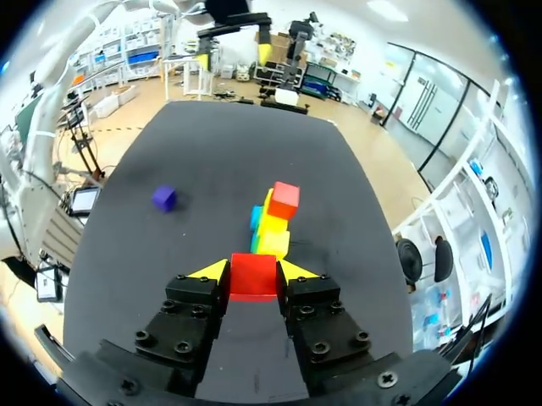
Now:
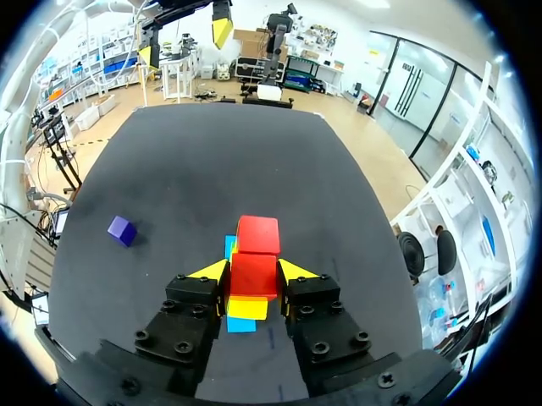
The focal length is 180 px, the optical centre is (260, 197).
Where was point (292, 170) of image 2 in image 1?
[305, 166]
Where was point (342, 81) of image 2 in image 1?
[358, 91]
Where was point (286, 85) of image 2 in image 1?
[303, 90]
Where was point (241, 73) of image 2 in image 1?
[261, 75]
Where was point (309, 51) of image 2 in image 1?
[328, 58]
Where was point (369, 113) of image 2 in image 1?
[382, 124]
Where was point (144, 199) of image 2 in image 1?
[183, 176]
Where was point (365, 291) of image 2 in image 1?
[359, 266]
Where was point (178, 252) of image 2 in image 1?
[212, 218]
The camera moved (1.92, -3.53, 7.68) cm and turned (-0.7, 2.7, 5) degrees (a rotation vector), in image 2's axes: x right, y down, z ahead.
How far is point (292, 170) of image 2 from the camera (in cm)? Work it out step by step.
Same point in image 1: (305, 166)
Lens distortion: small
Without the rotation = (305, 166) rotated by (0.7, -2.7, -5) degrees = (293, 161)
Parallax in y = 161 − 170 = -9 px, too small to triangulate
Estimated depth ≈ 36.0 cm
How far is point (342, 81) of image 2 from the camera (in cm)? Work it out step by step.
Same point in image 1: (358, 91)
Lens distortion: too large to triangulate
Estimated depth ≈ 344.1 cm
